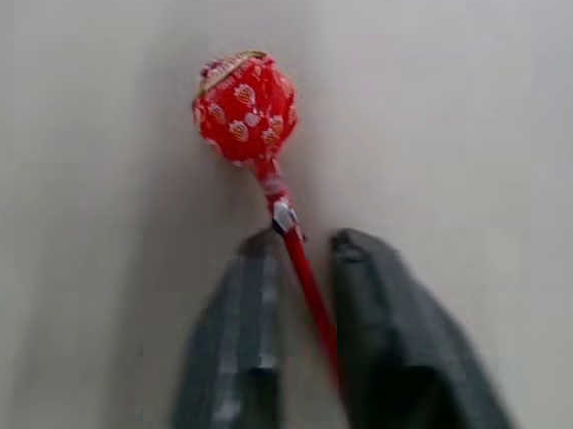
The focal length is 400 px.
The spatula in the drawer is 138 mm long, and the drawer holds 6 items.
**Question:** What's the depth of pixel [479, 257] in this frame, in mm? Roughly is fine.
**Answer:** 103 millimetres.

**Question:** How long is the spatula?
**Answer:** The spatula is 138 mm long.

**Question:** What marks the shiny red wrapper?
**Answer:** It has small pale printed shapes scattered over it.

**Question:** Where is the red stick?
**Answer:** Between the two dark gripper jaws

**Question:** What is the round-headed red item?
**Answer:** A wrapped lollipop

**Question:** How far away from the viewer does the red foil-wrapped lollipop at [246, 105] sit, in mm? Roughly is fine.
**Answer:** 95 millimetres.

